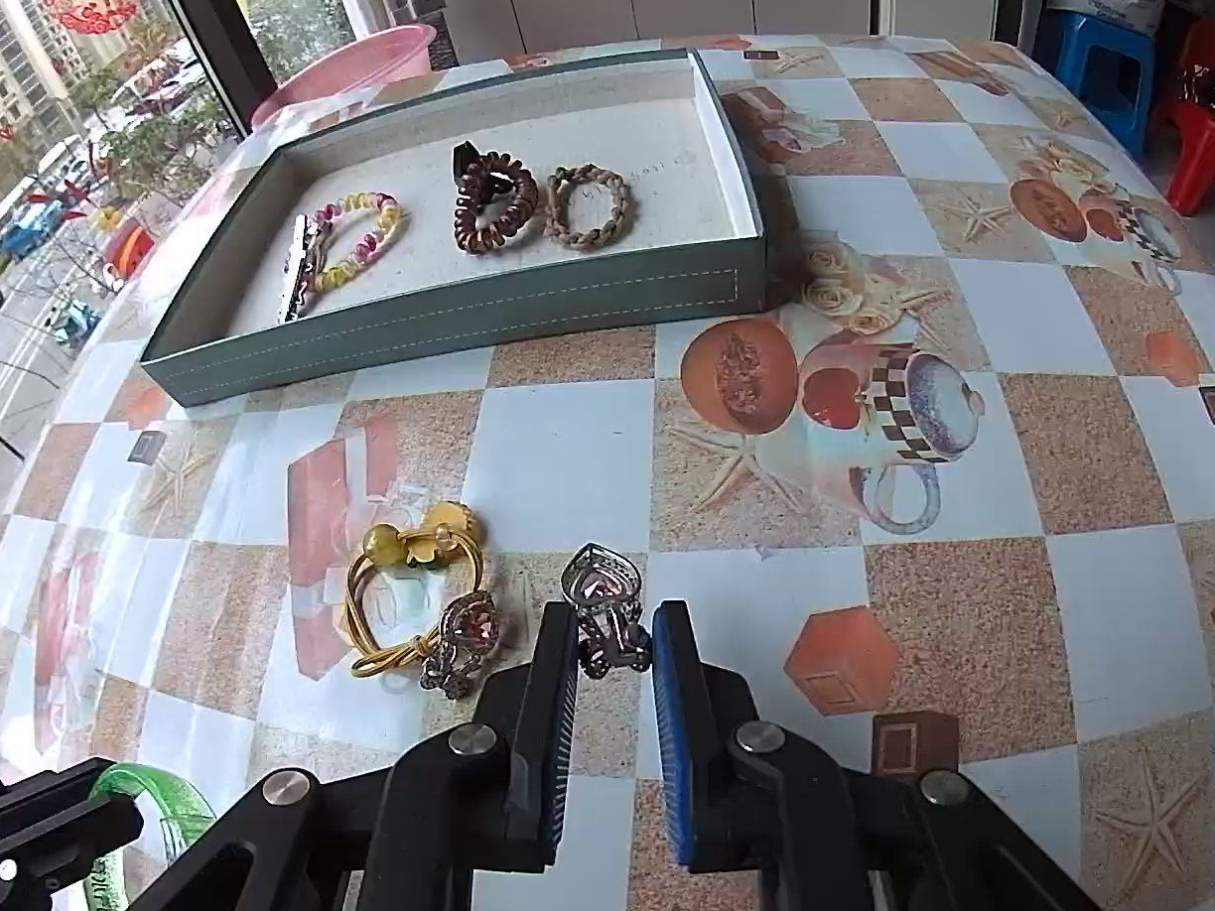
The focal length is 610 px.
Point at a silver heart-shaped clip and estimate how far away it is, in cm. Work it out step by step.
Pixel: (605, 616)
Endpoints: (594, 544), (617, 668)
Size in pixels = sqrt((617 - 594)**2 + (668 - 544)**2) = 126 px
Physical size ~ 2.7 cm
Distance from the camera = focal length * physical size / size in pixels = 610 * 2.7 / 126 = 13.1 cm
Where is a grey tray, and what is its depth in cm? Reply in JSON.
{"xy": [469, 328], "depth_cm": 22.8}
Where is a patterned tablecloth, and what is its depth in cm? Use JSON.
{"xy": [975, 636], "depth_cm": 14.6}
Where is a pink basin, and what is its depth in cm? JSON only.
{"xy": [349, 65], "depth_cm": 100.1}
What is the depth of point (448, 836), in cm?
6.1
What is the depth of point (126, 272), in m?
0.755
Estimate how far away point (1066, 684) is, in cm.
13.2
